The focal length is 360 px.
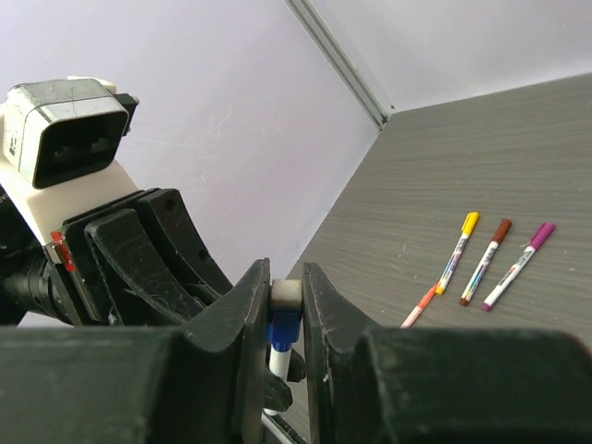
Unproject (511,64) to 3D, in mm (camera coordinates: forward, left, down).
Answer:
(657, -404, -296)

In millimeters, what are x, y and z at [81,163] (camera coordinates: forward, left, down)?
(170, 99, -30)

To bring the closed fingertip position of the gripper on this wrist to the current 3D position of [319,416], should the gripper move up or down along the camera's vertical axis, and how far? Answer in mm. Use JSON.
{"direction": "down", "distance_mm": 17}

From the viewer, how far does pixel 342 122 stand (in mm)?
917

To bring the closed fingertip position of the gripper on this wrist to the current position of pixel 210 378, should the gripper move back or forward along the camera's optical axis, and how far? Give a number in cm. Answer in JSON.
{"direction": "back", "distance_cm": 10.1}

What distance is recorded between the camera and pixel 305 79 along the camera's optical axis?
2.763 feet

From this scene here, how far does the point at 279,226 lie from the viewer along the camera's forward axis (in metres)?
0.838

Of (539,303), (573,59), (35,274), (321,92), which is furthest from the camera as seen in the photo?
(321,92)

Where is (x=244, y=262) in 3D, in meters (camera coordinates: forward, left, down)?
(0.804, 0.102, 0.079)

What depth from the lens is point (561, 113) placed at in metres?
0.545

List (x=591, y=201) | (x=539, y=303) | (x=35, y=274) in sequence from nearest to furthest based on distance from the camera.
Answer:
(x=35, y=274), (x=539, y=303), (x=591, y=201)

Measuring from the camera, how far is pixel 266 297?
11.4cm

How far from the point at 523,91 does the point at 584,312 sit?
16.69 inches

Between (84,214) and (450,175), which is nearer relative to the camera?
(84,214)

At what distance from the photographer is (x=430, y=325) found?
47.8 centimetres

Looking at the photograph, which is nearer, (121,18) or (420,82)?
(121,18)

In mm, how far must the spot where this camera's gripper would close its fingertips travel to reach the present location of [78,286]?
96

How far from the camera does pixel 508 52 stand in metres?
0.641

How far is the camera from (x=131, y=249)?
16.5 cm

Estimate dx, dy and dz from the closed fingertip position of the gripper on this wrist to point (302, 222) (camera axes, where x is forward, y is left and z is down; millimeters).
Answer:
(724, -28, -27)

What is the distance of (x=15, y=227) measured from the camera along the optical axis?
0.203 m

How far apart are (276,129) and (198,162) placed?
0.647ft

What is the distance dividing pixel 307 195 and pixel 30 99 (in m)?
0.745

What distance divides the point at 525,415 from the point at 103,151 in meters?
0.190

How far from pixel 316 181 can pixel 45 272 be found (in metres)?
0.734

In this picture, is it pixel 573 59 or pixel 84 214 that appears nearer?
pixel 84 214

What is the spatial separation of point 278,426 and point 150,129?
1.790ft
